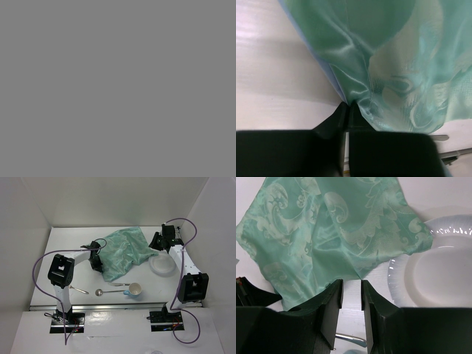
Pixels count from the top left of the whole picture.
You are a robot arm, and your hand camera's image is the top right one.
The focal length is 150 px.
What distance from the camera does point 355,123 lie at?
0.092m

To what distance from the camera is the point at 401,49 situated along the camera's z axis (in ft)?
0.380

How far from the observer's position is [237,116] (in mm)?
115

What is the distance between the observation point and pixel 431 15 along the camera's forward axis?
4.01 inches

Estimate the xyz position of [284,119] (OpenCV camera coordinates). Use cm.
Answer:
(-6.4, 2.7, 13.3)

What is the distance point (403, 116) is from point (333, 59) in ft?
0.379

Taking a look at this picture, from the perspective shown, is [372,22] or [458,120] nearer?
[372,22]

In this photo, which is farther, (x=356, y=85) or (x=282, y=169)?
(x=356, y=85)

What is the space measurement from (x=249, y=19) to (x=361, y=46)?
2.65 inches

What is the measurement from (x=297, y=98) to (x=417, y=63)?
10.8 cm

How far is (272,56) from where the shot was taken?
0.088 meters

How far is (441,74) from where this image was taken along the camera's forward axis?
0.149 m

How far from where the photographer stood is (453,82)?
163 mm

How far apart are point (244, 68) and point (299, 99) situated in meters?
0.043

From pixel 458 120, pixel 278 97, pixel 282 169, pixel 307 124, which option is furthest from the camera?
pixel 458 120

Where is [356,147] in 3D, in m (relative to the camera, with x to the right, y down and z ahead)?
(0.001, 0.013, 0.033)

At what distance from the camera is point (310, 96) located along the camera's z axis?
11.8cm

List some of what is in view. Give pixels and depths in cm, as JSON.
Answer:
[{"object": "placemat", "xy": [402, 55], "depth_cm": 12.0}]
